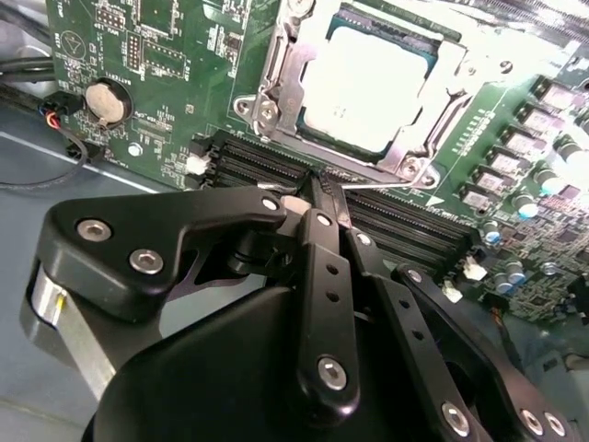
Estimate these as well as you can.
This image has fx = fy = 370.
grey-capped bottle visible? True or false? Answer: false
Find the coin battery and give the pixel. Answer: (x=106, y=102)
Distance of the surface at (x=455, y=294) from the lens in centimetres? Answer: 19.4 cm
